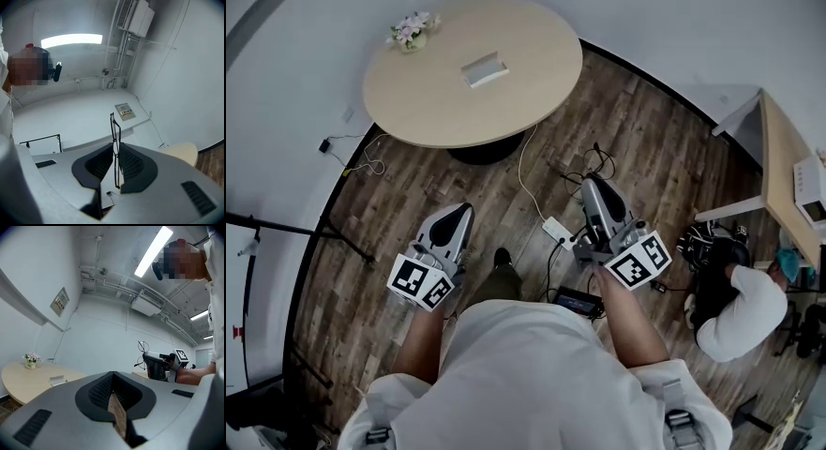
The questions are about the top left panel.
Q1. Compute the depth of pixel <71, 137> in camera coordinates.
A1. 1.18 m

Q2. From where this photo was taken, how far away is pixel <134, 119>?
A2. 1.66 m

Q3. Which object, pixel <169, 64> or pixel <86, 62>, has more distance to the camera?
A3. pixel <86, 62>

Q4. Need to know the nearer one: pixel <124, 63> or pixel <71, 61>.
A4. pixel <71, 61>

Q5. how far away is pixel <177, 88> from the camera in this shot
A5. 0.96 m

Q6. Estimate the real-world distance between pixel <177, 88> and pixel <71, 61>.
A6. 2.61 m

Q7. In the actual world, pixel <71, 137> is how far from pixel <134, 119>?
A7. 1.52 m

